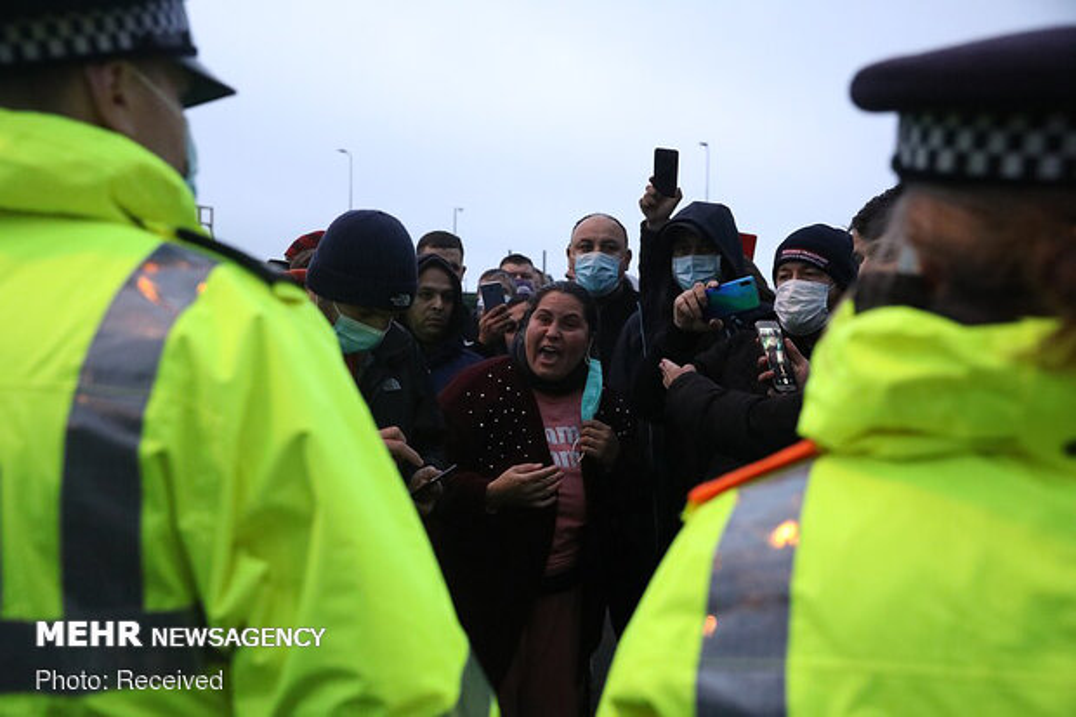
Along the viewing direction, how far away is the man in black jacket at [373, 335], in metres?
3.128 metres.

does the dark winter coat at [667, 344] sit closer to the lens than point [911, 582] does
No.

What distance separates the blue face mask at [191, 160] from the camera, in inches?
73.1 inches.

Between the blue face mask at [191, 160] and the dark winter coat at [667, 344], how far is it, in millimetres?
1865 millimetres.

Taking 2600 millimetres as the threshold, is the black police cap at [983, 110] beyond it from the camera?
No.

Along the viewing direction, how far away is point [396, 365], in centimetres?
321.3 centimetres.

